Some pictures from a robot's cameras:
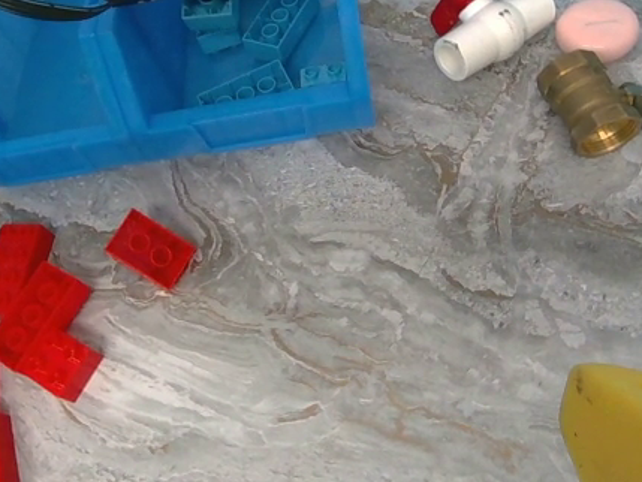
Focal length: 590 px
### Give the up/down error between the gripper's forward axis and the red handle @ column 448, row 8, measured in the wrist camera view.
0.6 cm up.

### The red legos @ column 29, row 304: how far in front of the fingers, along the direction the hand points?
22.8 cm.

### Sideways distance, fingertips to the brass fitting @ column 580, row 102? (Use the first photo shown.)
17.9 cm to the right.

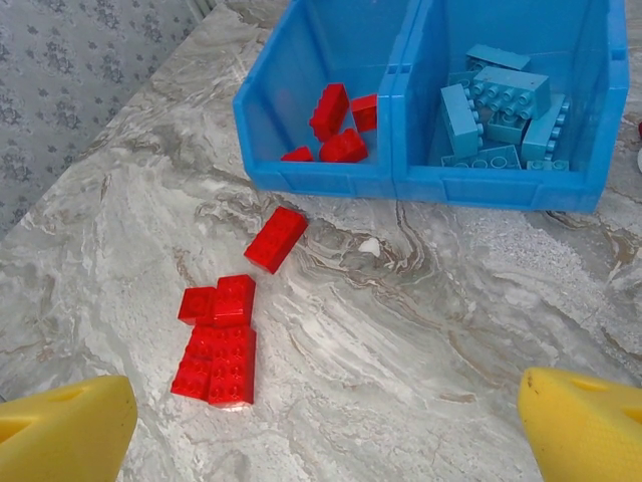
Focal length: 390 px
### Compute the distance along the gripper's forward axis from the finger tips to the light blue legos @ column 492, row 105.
31.3 cm.

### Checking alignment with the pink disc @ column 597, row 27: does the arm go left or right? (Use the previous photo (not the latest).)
Right.

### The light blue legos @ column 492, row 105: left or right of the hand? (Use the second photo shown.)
Right.

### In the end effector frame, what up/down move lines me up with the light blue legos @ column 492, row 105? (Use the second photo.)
3.1 cm up.

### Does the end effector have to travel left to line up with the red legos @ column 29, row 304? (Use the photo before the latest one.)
Yes.

